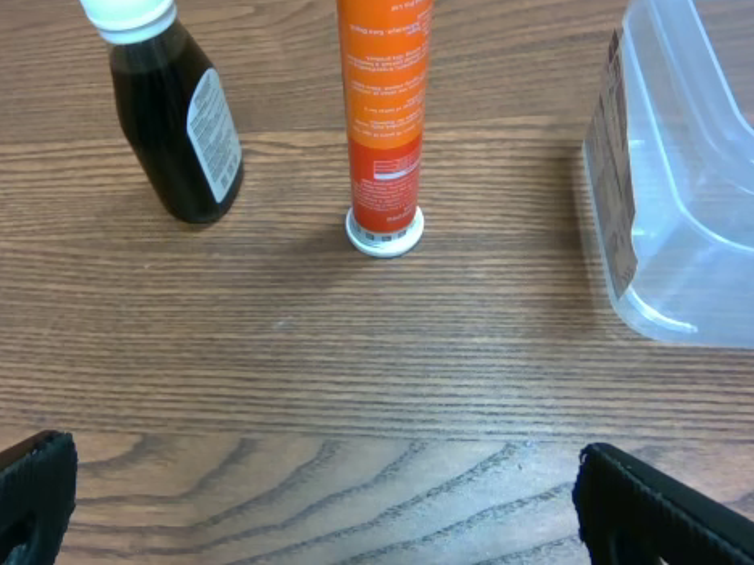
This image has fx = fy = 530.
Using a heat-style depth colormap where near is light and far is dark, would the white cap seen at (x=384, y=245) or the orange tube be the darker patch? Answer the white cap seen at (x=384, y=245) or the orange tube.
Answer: The white cap
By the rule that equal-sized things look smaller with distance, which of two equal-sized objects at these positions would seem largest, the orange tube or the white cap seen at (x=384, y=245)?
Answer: The orange tube
